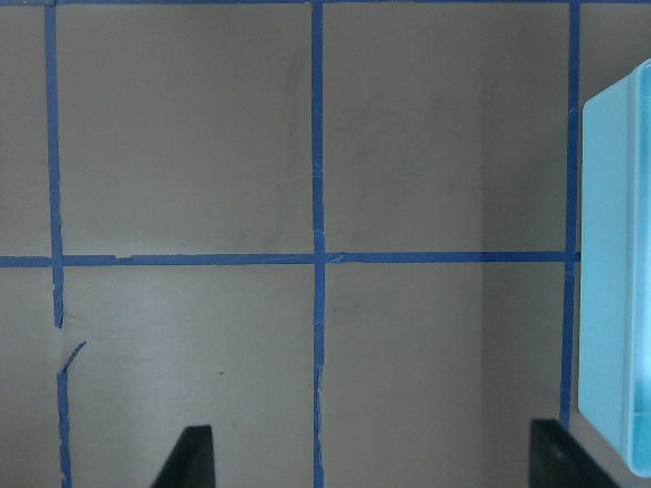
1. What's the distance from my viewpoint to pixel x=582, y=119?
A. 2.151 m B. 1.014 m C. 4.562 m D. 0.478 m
D
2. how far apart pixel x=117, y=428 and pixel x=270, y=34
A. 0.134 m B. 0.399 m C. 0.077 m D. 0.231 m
B
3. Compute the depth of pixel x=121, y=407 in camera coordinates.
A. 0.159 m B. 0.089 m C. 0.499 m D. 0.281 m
C
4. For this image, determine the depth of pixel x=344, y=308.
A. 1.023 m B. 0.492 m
B
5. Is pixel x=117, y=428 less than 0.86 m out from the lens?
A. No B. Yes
B
